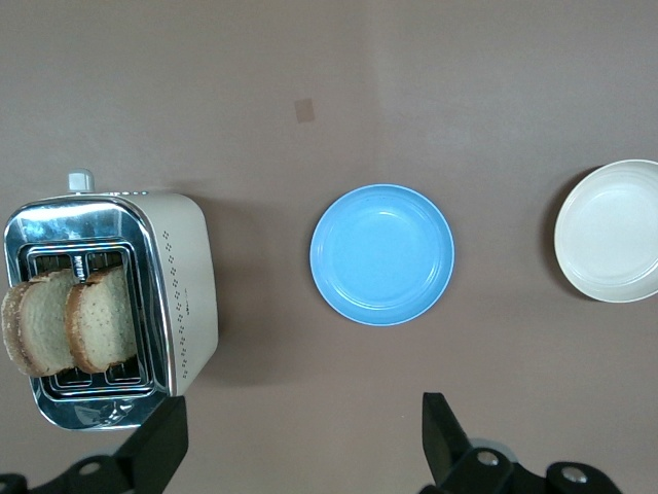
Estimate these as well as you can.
**Question:** Distance between pixel (189, 31) and pixel (571, 354) please
Give it in inches.
**Answer:** 28.1in

**Question:** Locate the blue plate and estimate the distance from the camera (inches).
**Answer:** (382, 254), 22.3in

**Question:** What distance separates the beige plate from the camera? Give it in inches.
**Answer:** 21.5in

**Question:** Need to know how much deeper pixel (364, 412) is than the toaster near (176, 289). Give it in inches.
**Answer:** 7.1in

